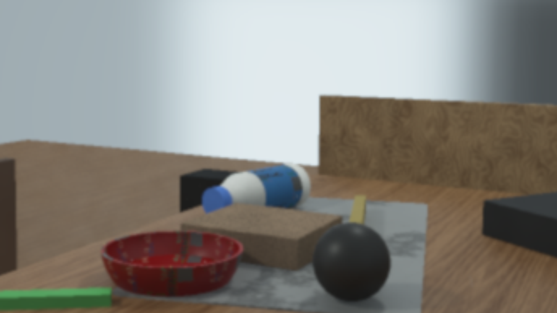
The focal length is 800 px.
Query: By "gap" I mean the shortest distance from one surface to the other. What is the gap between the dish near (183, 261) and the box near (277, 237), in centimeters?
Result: 1.0 centimeters
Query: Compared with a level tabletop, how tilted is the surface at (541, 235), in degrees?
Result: 90 degrees
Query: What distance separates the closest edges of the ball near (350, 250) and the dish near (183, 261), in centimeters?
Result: 6.0 centimeters
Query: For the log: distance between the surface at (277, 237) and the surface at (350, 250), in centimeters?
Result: 11.4 centimeters
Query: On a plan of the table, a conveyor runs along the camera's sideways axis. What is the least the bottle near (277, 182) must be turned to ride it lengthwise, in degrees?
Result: 52 degrees
